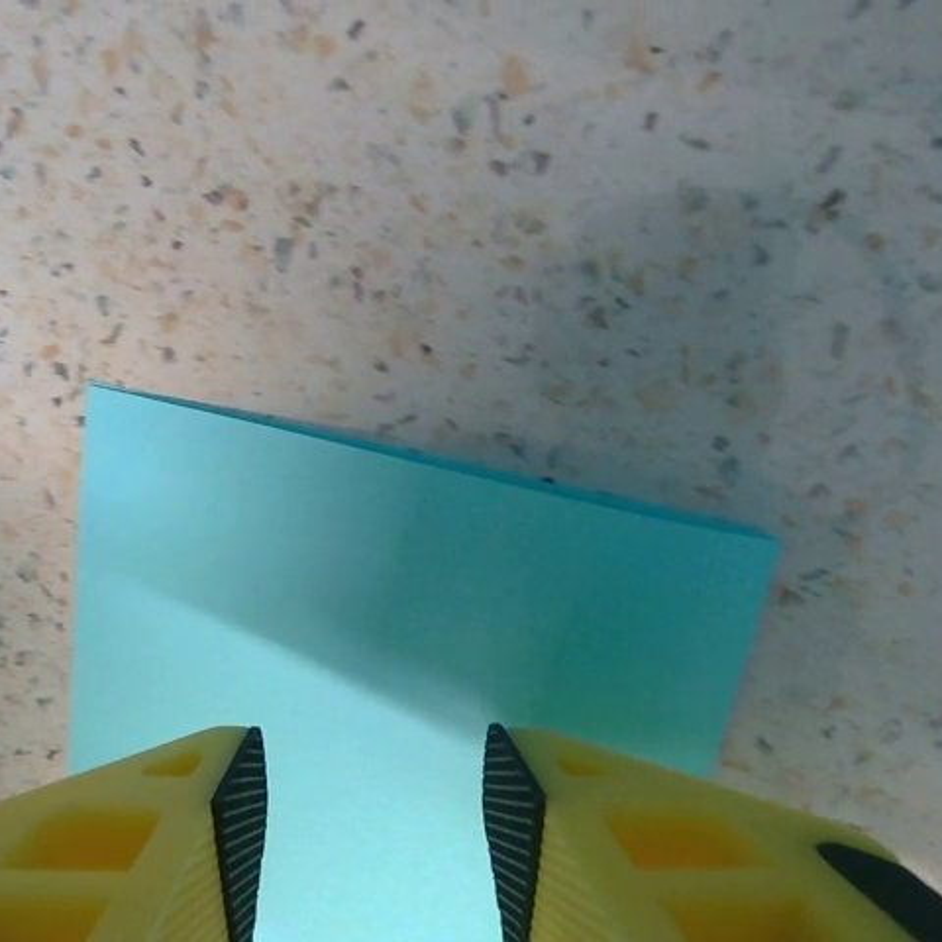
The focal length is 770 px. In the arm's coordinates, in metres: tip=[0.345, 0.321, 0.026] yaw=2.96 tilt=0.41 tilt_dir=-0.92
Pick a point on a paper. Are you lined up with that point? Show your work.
Paper: at (367, 603)
Spot straight below the gripper: (409, 705)
Error right in the image ≈ -0.006 m
Error up in the image ≈ 0.014 m
Image right, in the arm's axes = (cos(yaw), sin(yaw)) = (cos(2.96), sin(2.96)) = (-0.984, 0.181)
Image up, in the arm's axes = (-sin(yaw), cos(yaw)) = (-0.181, -0.984)
Move = error right × image right + error up × image up = -0.006 × (-0.984, 0.181) + 0.014 × (-0.181, -0.984) = (0.003, -0.015) m
New position = tip + move = (0.345, 0.321) + (0.003, -0.015) = (0.348, 0.306) m
Length of the move = √(0.003² + (-0.015)²) = 0.015 m
Lined up (within 0.02 m)? 0.015 < 0.02, so yes
